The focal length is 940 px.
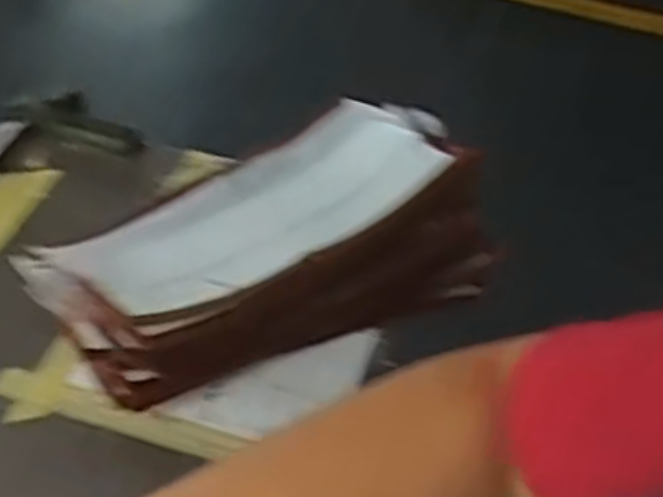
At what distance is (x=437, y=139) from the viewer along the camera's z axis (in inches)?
22.12

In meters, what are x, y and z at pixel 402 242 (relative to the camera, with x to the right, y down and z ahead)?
(0.038, -0.002, 0.537)

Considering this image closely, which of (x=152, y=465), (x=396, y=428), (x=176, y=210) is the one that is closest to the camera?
(x=396, y=428)

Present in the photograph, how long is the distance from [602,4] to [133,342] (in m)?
2.071

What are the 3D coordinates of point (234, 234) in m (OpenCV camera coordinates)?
(-0.053, -0.007, 0.513)

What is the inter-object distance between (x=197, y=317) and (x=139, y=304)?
0.097 feet

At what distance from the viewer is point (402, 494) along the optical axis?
383mm

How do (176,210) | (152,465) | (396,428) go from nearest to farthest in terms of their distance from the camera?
(396,428), (152,465), (176,210)

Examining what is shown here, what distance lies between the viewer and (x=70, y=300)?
46.6cm

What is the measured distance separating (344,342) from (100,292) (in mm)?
140

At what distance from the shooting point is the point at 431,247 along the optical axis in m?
0.547

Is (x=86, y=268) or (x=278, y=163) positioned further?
(x=278, y=163)

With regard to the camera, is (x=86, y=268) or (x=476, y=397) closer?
(x=476, y=397)

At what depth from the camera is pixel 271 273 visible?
1.653 ft

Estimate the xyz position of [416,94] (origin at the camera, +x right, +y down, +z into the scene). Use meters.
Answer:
(0.230, -0.426, 2.763)

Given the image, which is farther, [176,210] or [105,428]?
[176,210]

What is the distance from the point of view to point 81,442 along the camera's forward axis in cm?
46.4

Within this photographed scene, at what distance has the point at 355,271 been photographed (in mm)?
522

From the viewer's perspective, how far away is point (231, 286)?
0.492m

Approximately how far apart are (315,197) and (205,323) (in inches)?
4.29

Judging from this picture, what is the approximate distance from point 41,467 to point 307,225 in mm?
195

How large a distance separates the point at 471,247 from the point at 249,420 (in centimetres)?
16.8

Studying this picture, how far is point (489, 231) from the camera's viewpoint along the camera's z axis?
559 mm
